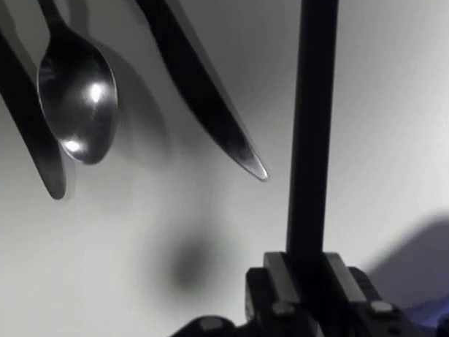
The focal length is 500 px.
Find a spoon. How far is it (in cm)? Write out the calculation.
Position in the image: (79, 91)
Edges: (38, 69), (107, 61)
Size in the image = √((107 - 38)² + (69 - 61)²) = 69 px
True size ≈ 3.4 cm
Depth = focal length × true size / size in the image = 500 × 3.4 / 69 = 24.6 cm
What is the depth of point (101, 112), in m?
0.242
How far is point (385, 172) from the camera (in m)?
0.254
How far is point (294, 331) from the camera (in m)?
0.113
